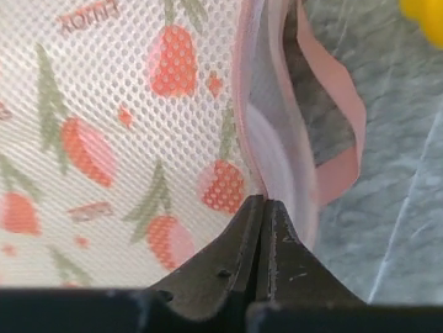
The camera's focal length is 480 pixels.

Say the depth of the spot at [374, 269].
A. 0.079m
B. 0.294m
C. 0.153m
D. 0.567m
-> B
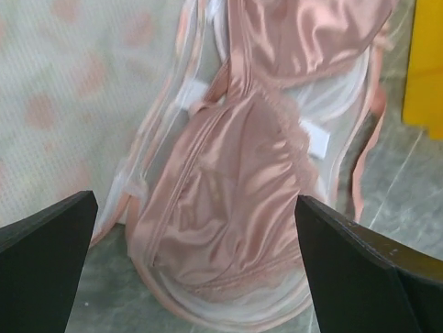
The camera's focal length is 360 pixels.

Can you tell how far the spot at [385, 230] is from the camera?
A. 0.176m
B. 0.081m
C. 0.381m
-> C
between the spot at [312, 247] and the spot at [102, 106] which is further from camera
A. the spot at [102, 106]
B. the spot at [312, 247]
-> A
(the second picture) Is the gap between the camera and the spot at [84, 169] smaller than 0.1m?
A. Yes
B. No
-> B
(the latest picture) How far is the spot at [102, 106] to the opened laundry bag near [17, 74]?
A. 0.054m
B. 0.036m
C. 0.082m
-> A
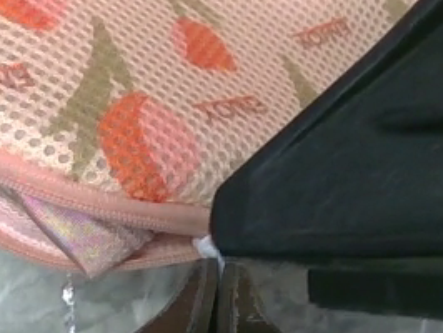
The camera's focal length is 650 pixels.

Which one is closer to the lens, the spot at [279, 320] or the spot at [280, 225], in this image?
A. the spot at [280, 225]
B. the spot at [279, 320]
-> A
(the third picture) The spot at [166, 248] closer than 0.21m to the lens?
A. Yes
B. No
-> A
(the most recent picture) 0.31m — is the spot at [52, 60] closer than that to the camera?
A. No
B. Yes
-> B
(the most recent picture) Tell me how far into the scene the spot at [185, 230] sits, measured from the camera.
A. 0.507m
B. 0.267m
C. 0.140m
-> C
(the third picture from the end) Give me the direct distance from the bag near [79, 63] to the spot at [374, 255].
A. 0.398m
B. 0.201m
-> B
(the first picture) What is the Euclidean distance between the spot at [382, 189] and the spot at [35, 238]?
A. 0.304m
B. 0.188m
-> B
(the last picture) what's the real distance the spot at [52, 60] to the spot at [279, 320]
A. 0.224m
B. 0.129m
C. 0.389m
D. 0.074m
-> B
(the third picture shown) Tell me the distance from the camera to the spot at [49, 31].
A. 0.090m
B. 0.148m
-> B
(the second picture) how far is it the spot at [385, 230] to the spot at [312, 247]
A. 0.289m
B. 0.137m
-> A
